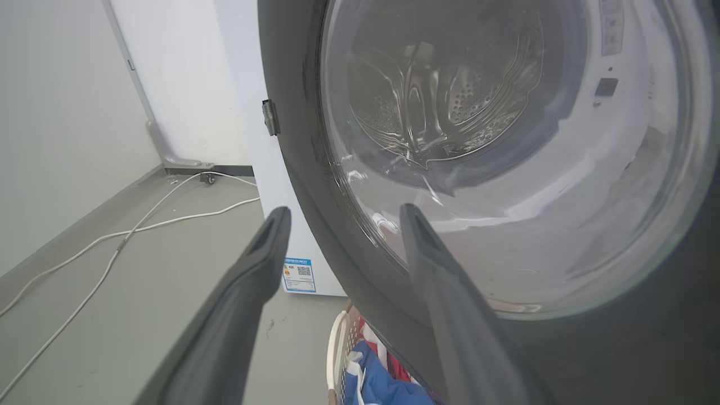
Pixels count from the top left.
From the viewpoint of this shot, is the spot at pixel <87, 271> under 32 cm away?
No.

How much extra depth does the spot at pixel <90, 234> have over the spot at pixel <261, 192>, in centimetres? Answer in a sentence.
The spot at pixel <90, 234> is farther by 38.8 cm.

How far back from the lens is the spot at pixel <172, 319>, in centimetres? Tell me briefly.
Depth: 62.9 cm.

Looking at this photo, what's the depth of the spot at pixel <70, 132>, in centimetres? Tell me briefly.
Depth: 78.7 cm.

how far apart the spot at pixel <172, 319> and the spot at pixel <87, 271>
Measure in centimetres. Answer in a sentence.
It's about 36.7 cm.

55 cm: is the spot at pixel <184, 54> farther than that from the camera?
Yes.

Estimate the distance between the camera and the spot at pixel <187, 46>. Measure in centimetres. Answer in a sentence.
That's 91.5 cm.

